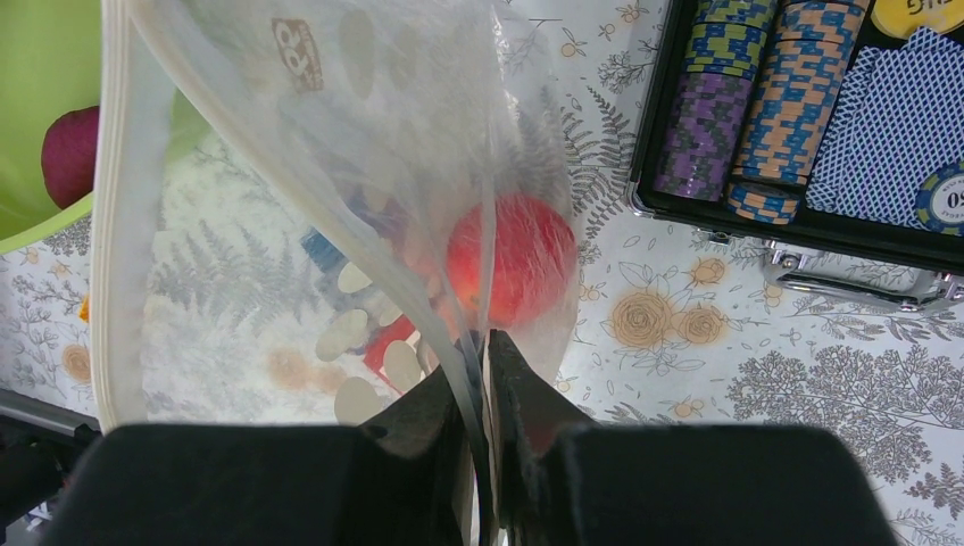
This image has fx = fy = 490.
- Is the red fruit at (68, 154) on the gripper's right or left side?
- Left
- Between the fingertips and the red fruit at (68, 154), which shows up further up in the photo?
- The red fruit at (68, 154)
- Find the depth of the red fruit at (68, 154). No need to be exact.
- 342 millimeters
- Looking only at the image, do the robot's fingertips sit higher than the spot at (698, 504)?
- Yes
